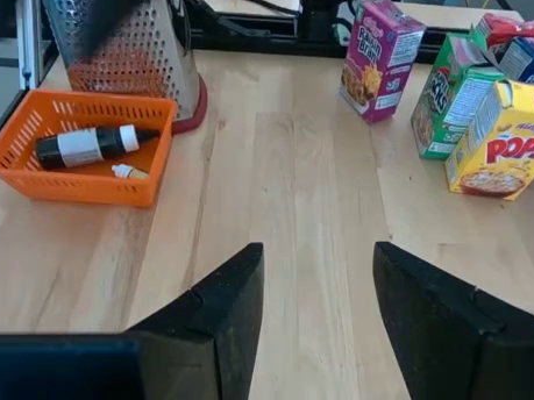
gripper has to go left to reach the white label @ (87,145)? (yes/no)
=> Yes.
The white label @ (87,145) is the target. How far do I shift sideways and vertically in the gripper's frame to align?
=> 20.6 centimetres to the left and 3.2 centimetres down.
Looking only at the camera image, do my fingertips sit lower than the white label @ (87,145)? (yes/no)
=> Yes.
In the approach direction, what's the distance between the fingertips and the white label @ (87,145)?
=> 27.3 centimetres.
